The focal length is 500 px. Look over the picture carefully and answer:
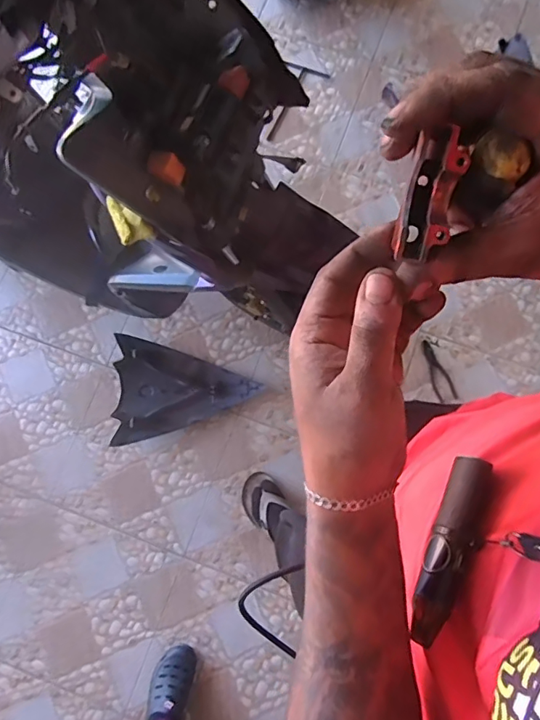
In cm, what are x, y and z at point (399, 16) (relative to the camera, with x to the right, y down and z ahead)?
(41.9, -111.4, 165.5)

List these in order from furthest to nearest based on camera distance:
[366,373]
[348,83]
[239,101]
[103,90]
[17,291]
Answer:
[348,83]
[17,291]
[239,101]
[103,90]
[366,373]

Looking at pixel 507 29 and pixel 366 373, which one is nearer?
pixel 366 373

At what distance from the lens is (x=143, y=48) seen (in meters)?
0.61

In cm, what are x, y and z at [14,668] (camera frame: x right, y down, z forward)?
(-62.0, 74.9, 117.9)

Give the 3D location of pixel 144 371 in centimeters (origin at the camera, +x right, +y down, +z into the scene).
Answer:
(-33.8, 3.3, 132.9)

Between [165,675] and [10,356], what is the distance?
3.040 ft

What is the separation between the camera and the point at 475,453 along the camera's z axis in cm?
35.8

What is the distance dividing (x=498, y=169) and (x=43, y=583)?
138.2cm

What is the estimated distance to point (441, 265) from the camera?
0.754 feet

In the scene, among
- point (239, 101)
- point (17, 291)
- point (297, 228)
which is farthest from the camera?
point (17, 291)

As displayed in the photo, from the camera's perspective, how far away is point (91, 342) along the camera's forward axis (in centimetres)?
140.6

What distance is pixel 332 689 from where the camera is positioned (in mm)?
265

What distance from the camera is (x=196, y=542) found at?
1.27 meters

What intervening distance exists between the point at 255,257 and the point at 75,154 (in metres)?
0.36

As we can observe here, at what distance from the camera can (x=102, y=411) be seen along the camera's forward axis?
53.27 inches

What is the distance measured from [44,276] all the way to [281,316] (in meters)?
0.57

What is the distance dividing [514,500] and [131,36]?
63.7 cm

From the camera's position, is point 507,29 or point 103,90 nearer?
point 103,90

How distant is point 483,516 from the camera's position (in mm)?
304

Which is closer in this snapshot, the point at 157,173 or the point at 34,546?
the point at 157,173

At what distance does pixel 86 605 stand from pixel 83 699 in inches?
7.99

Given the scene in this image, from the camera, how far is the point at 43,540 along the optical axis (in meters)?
1.27
